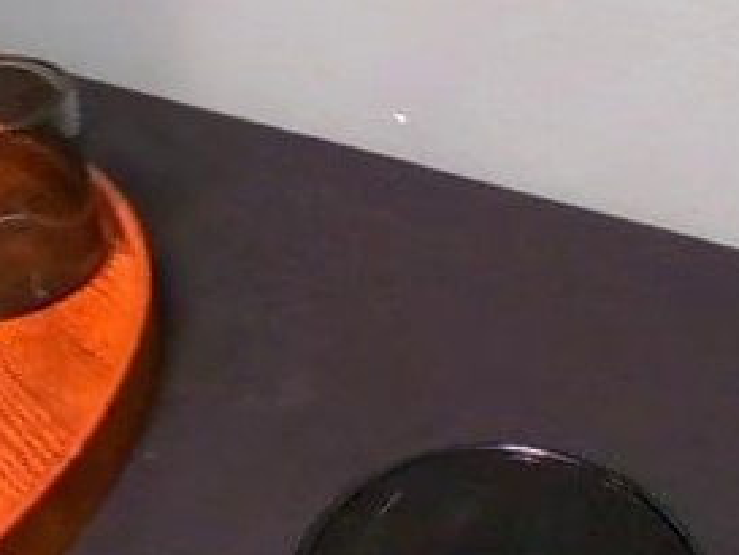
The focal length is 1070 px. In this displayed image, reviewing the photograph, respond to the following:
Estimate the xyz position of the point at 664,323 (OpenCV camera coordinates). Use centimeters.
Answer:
(9.0, 1.4, 31.9)

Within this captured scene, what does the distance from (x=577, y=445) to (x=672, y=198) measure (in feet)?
0.418

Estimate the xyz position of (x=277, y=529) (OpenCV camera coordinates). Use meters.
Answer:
(-0.022, 0.060, 0.257)

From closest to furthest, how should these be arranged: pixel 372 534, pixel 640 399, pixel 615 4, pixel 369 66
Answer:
pixel 372 534
pixel 640 399
pixel 615 4
pixel 369 66

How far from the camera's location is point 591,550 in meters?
0.182

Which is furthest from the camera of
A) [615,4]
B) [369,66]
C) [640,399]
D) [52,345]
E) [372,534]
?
[369,66]

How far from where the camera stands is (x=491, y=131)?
0.398 meters

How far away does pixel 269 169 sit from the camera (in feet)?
1.391

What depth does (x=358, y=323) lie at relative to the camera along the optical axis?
328 mm

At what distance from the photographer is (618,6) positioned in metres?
0.347

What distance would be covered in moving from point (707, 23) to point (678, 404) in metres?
0.127

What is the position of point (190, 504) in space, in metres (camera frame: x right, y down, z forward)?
(-0.043, 0.056, 0.265)

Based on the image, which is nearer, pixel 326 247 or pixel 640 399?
pixel 640 399

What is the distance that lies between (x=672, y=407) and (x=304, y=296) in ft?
0.398

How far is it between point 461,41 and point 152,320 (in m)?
0.156

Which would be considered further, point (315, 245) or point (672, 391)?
point (315, 245)

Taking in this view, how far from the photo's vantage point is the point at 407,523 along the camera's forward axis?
18.5 cm

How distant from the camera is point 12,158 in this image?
12.22 inches

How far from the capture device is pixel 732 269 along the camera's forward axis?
1.124 ft

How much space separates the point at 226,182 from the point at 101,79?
0.134 meters

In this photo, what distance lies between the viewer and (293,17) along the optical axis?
42.8 centimetres

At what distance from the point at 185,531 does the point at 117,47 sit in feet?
0.974

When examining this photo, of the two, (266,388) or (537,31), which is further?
(537,31)
